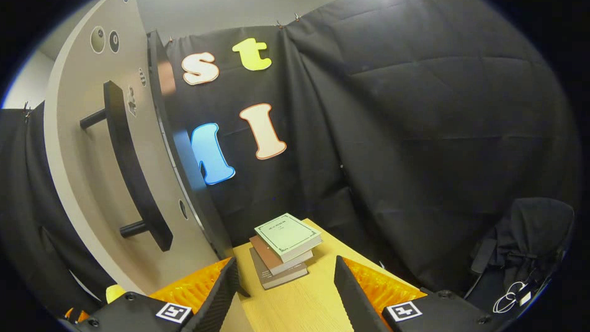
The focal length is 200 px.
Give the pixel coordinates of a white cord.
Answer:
(511, 302)

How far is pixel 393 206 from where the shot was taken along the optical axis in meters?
0.857

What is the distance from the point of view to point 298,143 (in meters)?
0.997

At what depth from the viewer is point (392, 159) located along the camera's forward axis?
80.6 centimetres

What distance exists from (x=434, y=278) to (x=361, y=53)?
1350 mm

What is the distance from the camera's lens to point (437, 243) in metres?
0.711

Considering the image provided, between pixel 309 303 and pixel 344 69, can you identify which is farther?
pixel 344 69

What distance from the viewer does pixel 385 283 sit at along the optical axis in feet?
0.291

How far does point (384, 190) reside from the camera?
874 millimetres

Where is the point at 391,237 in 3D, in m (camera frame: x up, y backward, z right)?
(-0.411, -0.880, 0.505)

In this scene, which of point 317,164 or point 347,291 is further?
point 317,164

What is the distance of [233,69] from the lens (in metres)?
0.885

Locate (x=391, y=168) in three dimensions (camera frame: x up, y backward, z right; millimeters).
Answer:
(-6, -822, 434)

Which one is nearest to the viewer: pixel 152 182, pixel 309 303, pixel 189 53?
pixel 152 182

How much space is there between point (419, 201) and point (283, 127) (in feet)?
2.515

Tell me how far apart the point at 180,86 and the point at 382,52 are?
36.44 inches

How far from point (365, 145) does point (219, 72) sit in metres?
0.823

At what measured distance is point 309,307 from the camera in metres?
0.466
